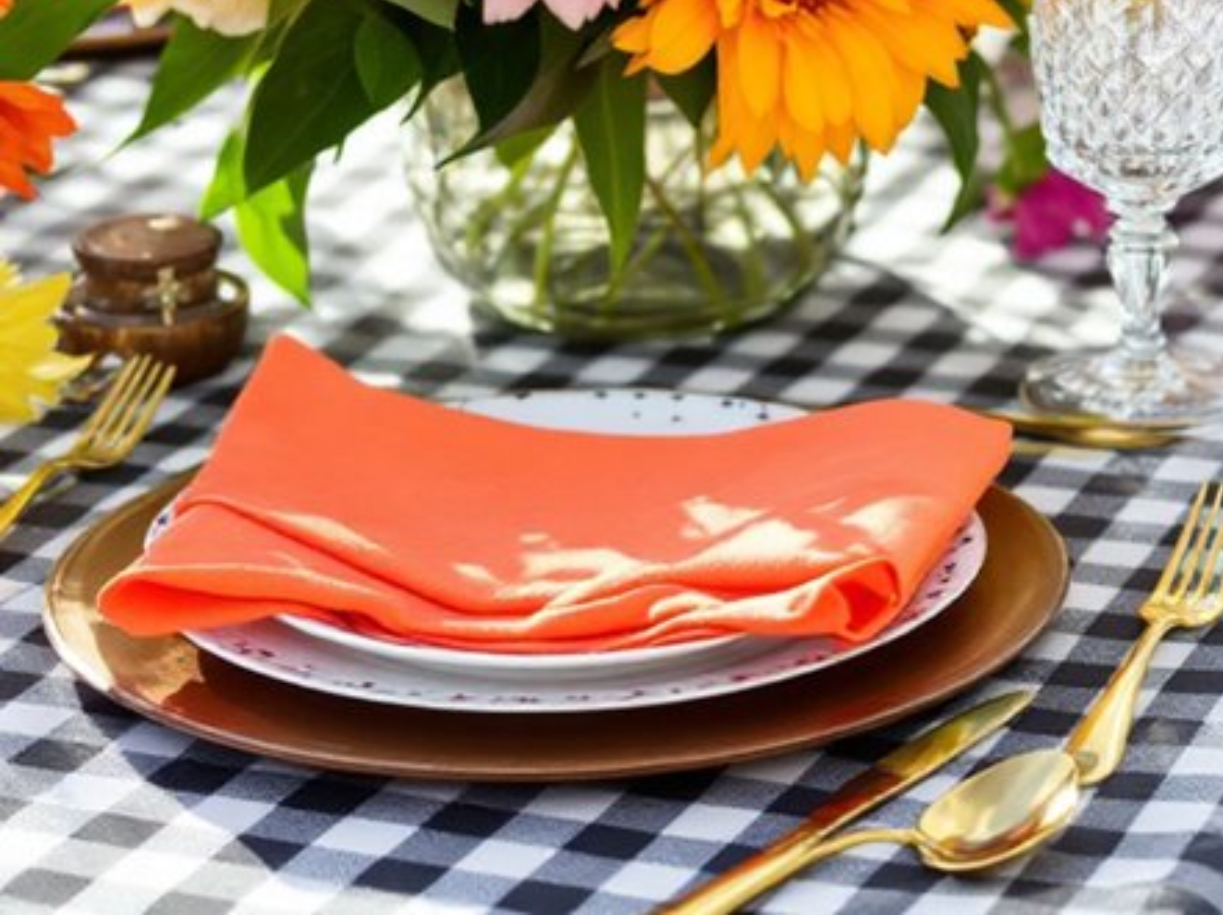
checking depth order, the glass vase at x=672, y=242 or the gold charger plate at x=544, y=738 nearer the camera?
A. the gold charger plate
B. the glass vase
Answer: A.
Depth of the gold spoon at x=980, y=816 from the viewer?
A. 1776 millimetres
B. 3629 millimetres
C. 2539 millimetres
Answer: A.
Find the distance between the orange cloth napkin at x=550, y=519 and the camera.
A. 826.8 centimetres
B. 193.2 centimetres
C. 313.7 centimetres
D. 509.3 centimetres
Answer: B.
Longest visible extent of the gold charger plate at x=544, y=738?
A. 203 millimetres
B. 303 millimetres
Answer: B.
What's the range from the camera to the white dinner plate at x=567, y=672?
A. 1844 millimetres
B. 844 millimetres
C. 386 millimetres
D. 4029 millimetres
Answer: A.
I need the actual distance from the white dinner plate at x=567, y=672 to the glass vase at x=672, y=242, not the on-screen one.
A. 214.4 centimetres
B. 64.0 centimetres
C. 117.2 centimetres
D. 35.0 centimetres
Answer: D.
